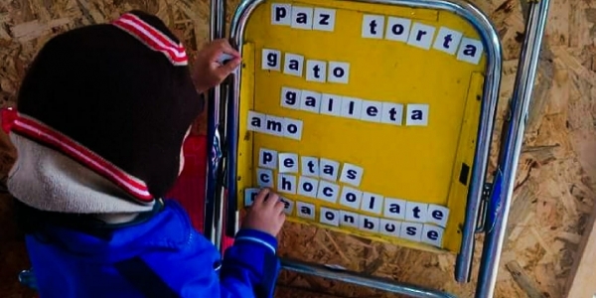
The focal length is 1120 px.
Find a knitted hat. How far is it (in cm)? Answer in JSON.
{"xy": [113, 102], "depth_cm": 126.7}
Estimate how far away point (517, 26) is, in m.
1.709
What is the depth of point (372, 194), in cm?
164.8
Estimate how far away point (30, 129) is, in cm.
127.4
